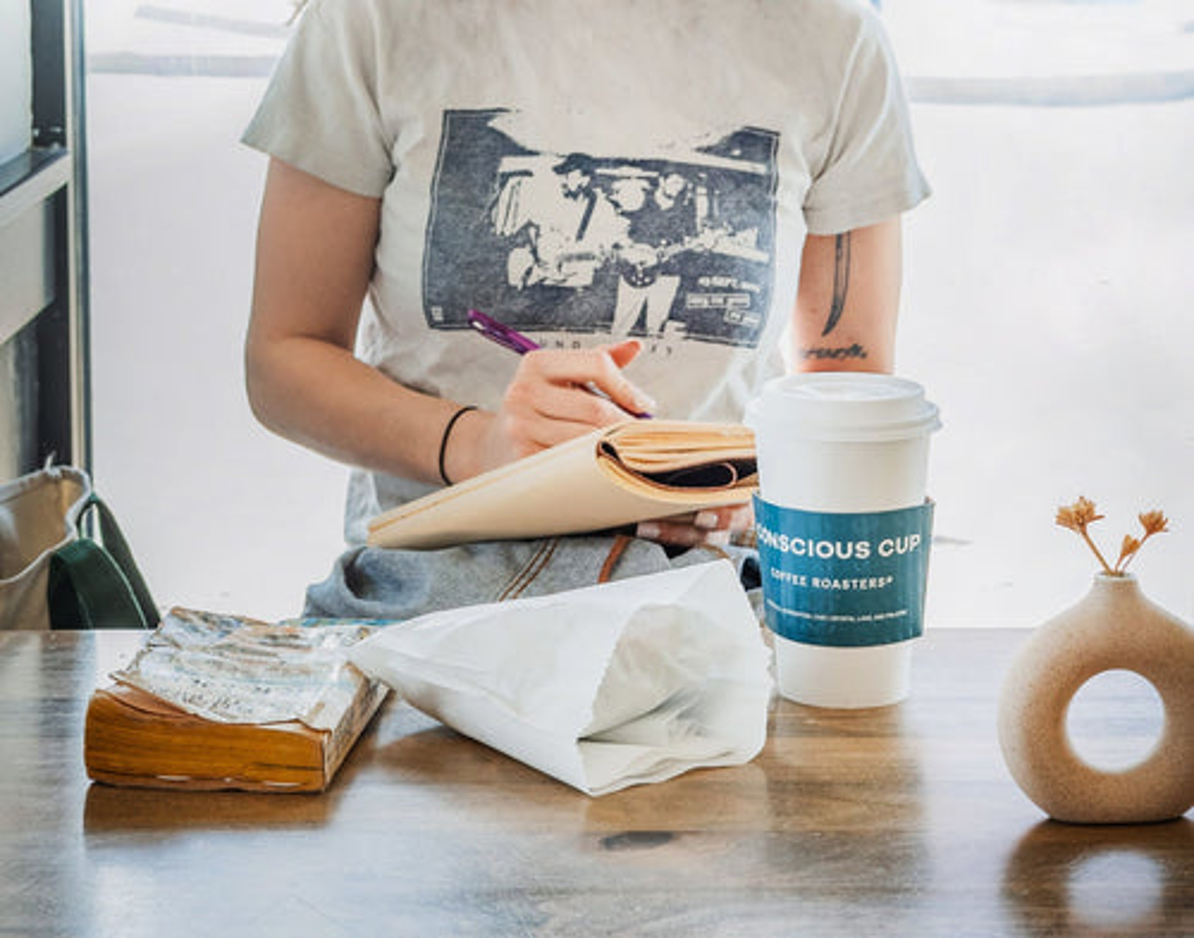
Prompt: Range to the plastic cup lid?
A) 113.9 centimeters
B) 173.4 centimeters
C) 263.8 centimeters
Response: A

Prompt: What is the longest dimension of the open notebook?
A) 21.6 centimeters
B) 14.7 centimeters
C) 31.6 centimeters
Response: A

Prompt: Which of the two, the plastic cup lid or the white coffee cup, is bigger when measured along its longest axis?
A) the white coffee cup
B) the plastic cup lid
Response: A

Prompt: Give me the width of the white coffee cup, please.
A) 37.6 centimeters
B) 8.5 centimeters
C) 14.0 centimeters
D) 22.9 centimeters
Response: B

